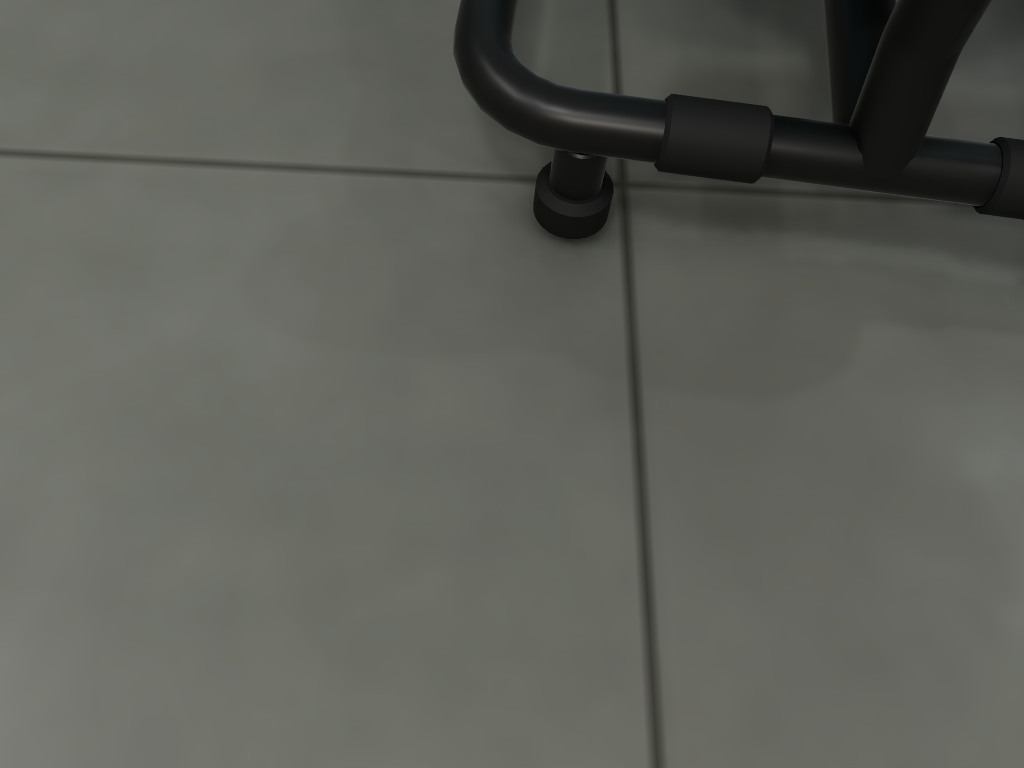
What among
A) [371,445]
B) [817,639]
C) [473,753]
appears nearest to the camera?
[473,753]

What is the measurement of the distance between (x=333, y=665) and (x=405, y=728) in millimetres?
35

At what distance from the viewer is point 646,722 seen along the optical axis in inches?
13.17

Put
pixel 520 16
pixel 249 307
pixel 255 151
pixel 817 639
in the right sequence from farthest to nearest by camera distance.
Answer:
pixel 520 16 > pixel 255 151 > pixel 249 307 > pixel 817 639

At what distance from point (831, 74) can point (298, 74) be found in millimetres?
261

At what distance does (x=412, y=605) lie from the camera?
13.78 inches

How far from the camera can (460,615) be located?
1.146 ft

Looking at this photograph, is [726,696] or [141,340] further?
[141,340]

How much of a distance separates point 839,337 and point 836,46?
130 mm

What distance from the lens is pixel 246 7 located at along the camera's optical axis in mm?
502

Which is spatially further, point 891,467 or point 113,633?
point 891,467

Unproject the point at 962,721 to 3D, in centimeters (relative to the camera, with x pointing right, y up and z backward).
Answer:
(16.5, -12.3, -34.1)

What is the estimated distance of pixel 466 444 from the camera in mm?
384

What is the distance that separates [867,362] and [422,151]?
0.23 meters

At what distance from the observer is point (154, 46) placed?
48.4cm

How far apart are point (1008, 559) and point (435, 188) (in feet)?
0.97

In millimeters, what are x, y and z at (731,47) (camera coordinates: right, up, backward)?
(120, 184, -510)

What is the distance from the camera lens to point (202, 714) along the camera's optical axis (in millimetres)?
327

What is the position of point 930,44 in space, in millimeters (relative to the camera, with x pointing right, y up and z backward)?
(154, 125, -344)

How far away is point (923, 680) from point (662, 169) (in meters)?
0.22

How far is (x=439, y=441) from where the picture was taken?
38.4cm

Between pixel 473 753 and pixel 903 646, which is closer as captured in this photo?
pixel 473 753

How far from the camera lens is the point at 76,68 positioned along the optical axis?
0.47 meters
